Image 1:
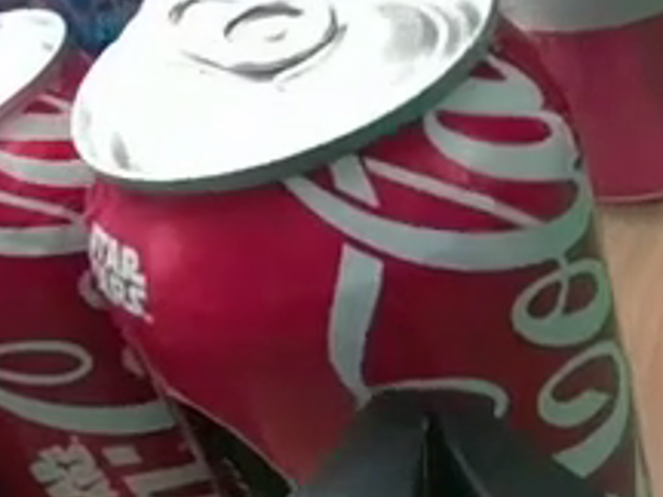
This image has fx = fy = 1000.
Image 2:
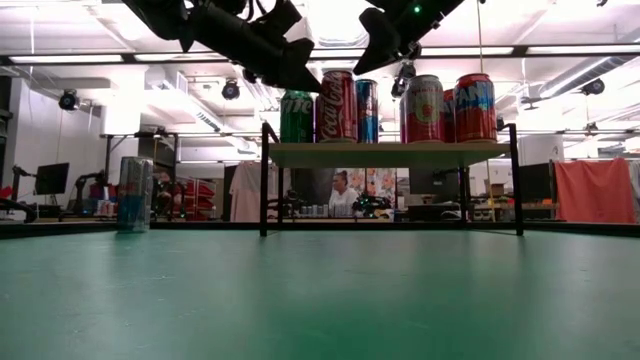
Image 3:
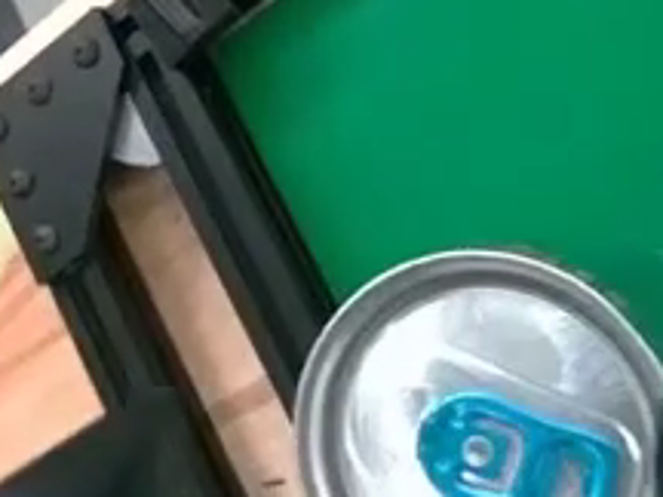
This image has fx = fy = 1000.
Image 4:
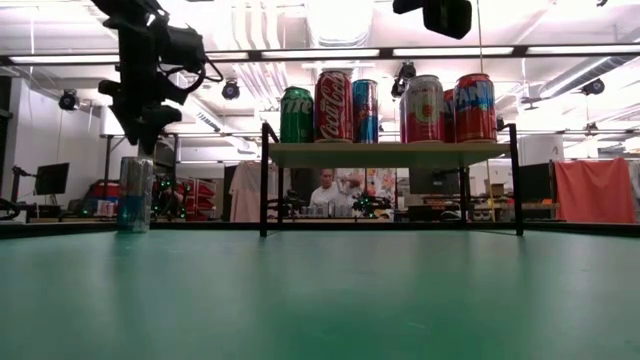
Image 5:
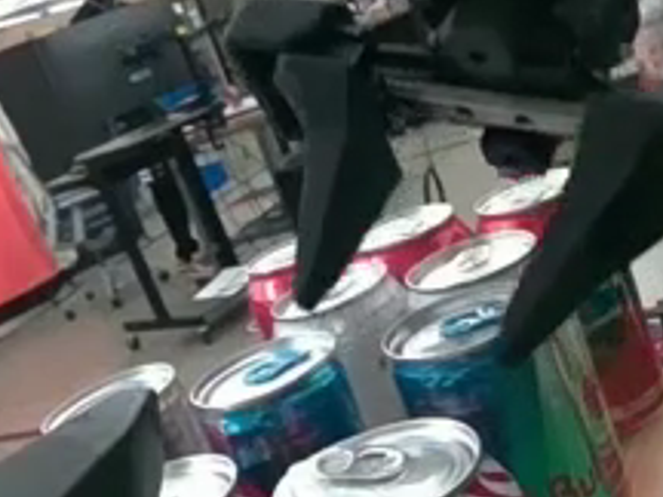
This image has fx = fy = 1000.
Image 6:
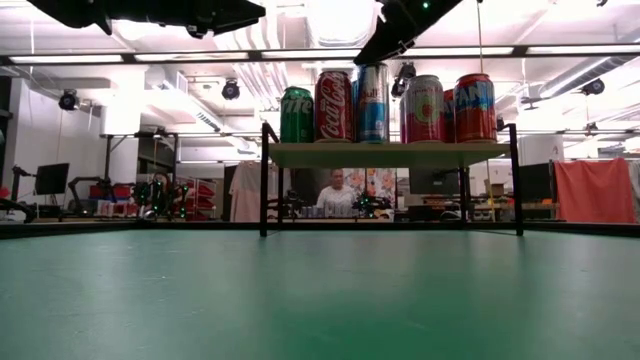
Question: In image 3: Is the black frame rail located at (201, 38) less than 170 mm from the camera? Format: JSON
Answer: {"estimate": false}

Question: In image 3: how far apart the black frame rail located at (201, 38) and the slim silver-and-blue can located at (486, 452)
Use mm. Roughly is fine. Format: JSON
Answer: {"estimate_mm": 178}

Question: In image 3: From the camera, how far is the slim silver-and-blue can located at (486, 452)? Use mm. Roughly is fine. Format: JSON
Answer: {"estimate_mm": 125}

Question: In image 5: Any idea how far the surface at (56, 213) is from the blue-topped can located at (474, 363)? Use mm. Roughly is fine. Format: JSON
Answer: {"estimate_mm": 5238}

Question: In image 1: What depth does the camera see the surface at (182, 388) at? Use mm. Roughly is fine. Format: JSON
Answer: {"estimate_mm": 116}

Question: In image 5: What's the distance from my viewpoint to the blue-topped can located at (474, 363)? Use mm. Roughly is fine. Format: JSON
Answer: {"estimate_mm": 292}

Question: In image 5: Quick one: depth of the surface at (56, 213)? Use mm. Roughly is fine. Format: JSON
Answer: {"estimate_mm": 5305}

